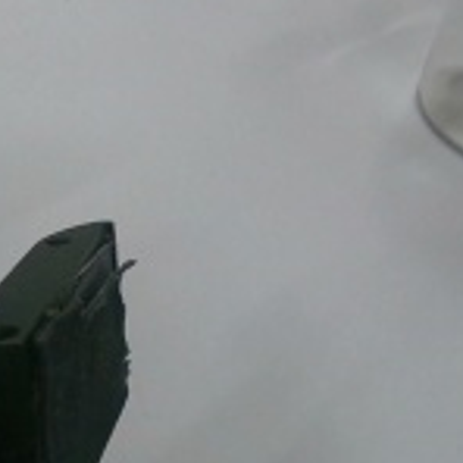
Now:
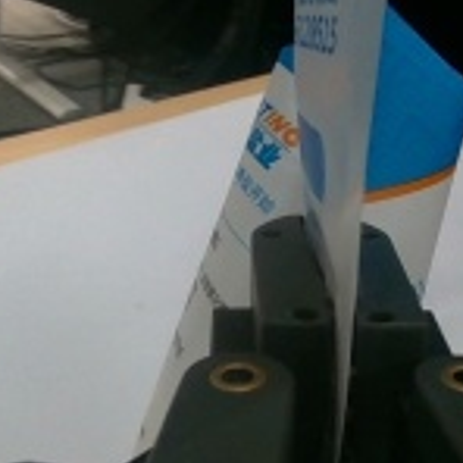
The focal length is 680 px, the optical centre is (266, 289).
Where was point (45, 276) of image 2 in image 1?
out of view
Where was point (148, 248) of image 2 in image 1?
out of view
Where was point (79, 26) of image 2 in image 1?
out of view
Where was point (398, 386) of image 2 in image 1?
on the gripper
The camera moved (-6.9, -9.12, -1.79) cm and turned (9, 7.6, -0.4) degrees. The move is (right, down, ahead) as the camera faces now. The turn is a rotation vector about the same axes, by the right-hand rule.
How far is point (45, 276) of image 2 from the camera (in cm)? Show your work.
Match in image 1: out of view, so can't triangulate
Depth by eye ≈ 32.3 cm
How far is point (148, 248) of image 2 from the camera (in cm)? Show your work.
Match in image 1: out of view, so can't triangulate
Depth by eye ≈ 35.8 cm
